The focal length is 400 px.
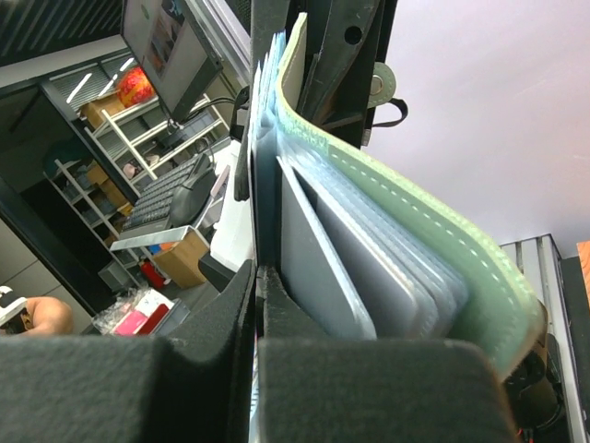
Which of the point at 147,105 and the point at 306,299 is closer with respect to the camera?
the point at 306,299

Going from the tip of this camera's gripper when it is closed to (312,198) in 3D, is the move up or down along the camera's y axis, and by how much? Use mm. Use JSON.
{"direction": "up", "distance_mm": 24}

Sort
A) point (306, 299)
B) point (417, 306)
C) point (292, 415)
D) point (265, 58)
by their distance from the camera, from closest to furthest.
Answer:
point (292, 415) → point (417, 306) → point (306, 299) → point (265, 58)

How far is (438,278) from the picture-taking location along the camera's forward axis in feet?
0.252

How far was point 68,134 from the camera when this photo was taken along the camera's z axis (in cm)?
439.2

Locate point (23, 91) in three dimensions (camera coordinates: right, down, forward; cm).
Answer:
(-289.7, -138.2, 404.9)

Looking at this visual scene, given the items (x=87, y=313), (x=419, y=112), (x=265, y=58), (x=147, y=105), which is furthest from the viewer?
(x=147, y=105)

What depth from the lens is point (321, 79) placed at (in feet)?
0.566

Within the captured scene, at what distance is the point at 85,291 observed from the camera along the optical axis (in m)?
3.935

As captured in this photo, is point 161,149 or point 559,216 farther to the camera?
point 161,149

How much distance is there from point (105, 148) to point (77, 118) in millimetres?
412

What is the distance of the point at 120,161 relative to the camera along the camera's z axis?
4.294 metres

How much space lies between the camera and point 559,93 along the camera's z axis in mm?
529

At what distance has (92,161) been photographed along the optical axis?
4.341 m

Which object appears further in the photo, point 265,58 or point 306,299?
point 265,58

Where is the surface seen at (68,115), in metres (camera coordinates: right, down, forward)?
(-2.424, -1.130, 4.099)

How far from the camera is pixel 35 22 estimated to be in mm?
3498

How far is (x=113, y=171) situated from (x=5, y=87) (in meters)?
1.255

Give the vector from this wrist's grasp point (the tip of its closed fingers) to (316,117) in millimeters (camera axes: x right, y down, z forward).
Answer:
(23, -64, 25)

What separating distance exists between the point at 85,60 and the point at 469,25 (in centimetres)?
476.6

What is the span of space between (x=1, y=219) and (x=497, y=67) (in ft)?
13.888

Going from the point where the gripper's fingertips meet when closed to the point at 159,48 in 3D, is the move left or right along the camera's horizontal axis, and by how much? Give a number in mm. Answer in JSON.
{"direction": "left", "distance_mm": 208}

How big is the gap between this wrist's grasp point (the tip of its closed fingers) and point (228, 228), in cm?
28.7

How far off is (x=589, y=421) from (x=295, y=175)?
45.8cm

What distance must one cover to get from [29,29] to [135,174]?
1650mm

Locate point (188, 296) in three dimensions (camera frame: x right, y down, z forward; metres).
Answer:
(-1.086, 0.765, 3.990)

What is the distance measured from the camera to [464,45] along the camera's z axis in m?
0.541
